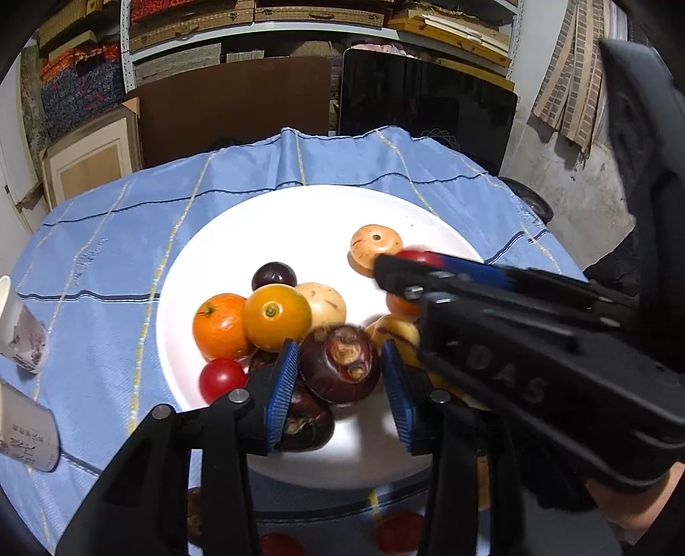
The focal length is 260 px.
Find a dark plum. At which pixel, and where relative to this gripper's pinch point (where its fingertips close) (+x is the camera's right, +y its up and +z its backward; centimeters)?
[274, 276], offset (-4.4, 3.9, -5.1)

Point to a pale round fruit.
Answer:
(375,248)

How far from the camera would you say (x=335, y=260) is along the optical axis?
0.23 m

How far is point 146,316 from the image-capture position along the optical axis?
183mm

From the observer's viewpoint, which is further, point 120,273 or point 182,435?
point 120,273

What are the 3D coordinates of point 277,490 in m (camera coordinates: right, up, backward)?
(-0.036, -0.125, -0.118)

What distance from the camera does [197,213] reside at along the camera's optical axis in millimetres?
276

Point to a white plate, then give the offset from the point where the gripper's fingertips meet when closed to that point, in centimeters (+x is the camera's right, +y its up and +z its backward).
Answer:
(300, 214), offset (-3.7, 10.1, -12.1)

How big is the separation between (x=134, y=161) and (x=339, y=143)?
0.97 meters

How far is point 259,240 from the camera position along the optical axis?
9.16 inches

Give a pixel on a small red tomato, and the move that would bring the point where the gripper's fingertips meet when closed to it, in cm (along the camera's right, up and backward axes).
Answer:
(221, 379), offset (-6.2, -1.7, 0.7)

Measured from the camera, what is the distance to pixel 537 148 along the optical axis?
1.03m

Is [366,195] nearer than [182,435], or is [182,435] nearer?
[182,435]

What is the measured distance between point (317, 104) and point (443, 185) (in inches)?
34.75

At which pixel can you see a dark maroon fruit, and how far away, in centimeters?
(341, 364), 10.9 centimeters

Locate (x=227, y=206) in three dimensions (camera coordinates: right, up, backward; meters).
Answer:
(-0.131, 0.089, -0.285)

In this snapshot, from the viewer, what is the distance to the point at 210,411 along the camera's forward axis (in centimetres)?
6.6

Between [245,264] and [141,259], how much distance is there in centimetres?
13.2

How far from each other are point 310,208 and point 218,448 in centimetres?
23.3

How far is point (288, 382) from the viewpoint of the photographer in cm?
9.7

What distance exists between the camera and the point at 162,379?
15.2 cm
